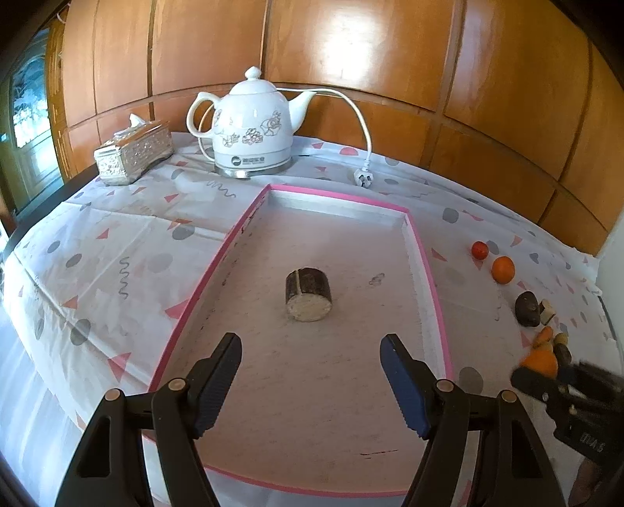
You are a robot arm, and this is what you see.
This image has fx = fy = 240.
**How far back from the lens is the spot at pixel (148,379)? Answer in metres.**
0.134 m.

**How much farther away does the spot at pixel (379,96) sit than the spot at pixel (239,418)? Answer in metres.**
0.247 m.

**Need depth of the spot at pixel (202,291) from the camera. Answer in metres.**
0.171 m.

**How far does the spot at pixel (402,197) lie from the point of view of this shot? Answer in metres.**
0.344 m.

**Which is farther from the spot the photo was taken from, the spot at pixel (350,167) or the spot at pixel (212,204)?**
The spot at pixel (350,167).

**What is the true 3D distance from the spot at pixel (379,96) to the spot at pixel (239,418)? Answer in metres.**
0.544 m.

